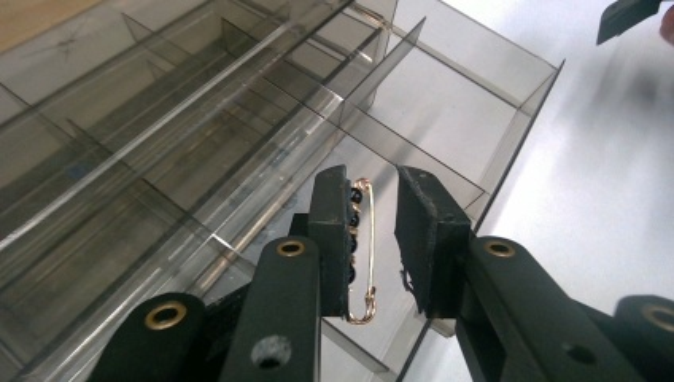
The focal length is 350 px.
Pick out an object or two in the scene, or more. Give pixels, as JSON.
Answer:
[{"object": "gold safety pin", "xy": [361, 255]}]

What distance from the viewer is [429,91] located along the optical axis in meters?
0.27

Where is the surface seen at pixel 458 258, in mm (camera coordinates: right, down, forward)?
(27, 15, 76)

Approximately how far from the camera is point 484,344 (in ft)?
0.23

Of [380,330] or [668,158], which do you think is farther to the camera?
[668,158]

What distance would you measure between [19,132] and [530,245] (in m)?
0.30

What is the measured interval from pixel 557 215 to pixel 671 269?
7.1cm

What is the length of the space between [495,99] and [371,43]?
0.429ft

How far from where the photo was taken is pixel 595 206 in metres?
0.23

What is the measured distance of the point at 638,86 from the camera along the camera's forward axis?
29.0cm

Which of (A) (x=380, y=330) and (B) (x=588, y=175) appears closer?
(A) (x=380, y=330)

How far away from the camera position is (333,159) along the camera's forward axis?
0.23 metres

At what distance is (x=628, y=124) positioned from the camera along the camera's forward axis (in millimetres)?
268

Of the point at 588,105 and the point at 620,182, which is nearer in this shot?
the point at 620,182

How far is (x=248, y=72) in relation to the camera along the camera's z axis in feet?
0.38

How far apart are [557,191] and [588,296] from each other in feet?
0.23

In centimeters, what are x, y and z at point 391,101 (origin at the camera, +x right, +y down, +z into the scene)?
(4.1, -6.7, 25.7)

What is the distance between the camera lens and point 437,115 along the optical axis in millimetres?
254
